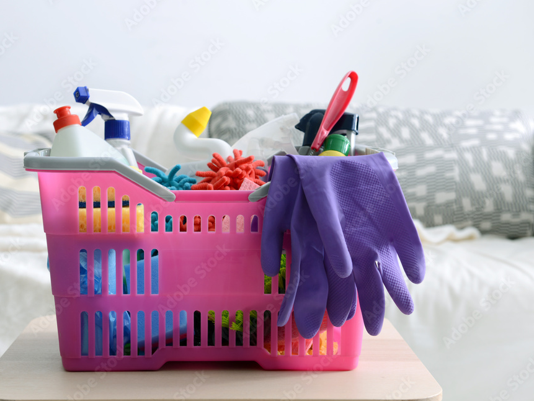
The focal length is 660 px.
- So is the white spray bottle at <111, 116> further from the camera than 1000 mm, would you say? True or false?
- False.
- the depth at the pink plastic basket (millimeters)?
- Approximately 697 mm.
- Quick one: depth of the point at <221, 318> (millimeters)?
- Approximately 709 mm.
